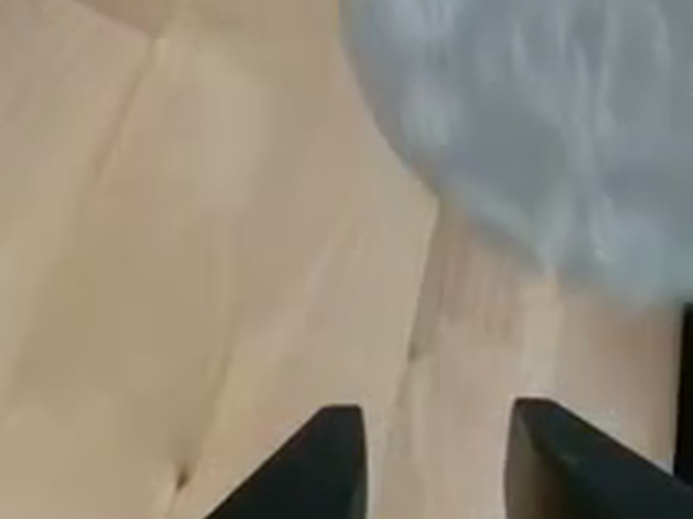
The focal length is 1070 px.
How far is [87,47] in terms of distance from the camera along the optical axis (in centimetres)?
28.3

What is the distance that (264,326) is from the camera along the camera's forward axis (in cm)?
27.5

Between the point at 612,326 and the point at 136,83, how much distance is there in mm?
163

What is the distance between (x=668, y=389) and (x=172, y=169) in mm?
169

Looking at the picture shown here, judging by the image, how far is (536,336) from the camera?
31.7 centimetres

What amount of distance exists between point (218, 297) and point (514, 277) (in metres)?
0.097

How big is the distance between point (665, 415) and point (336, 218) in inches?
4.78

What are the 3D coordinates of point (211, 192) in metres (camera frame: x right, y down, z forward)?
(-0.036, -0.018, 0.284)

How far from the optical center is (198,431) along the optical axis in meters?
0.255

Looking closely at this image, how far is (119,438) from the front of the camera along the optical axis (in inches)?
9.65

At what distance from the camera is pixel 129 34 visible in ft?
0.956

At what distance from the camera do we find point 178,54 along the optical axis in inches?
11.68

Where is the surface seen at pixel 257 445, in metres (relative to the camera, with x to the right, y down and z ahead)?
(-0.022, 0.046, 0.261)

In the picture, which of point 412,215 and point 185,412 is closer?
point 185,412

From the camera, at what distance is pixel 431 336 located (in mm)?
299

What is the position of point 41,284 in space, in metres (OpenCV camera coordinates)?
(-0.073, 0.006, 0.251)

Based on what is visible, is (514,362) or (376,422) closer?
(376,422)

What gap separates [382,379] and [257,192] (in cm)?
6.1

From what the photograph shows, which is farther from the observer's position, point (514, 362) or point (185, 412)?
point (514, 362)

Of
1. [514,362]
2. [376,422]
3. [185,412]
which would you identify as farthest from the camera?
[514,362]

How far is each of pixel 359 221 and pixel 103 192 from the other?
74mm

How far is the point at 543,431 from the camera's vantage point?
0.321 feet

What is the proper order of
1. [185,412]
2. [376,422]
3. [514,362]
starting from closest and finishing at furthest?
[185,412] → [376,422] → [514,362]
